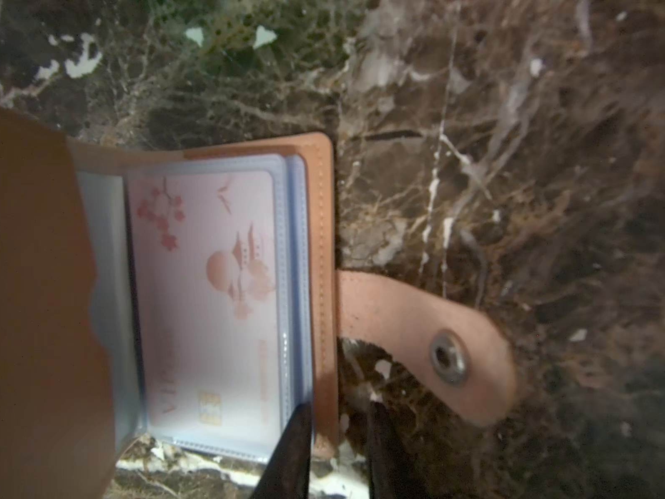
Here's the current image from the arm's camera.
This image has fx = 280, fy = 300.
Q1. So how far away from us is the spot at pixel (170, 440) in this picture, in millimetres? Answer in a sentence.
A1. The distance from the camera to the spot at pixel (170, 440) is 108 mm.

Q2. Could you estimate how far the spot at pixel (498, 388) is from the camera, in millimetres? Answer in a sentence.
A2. The spot at pixel (498, 388) appears at a camera distance of 83 mm.

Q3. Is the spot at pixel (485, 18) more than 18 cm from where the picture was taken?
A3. no

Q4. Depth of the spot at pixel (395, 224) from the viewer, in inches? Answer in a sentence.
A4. The spot at pixel (395, 224) is at a depth of 3.5 in.

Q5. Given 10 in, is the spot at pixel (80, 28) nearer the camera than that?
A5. yes

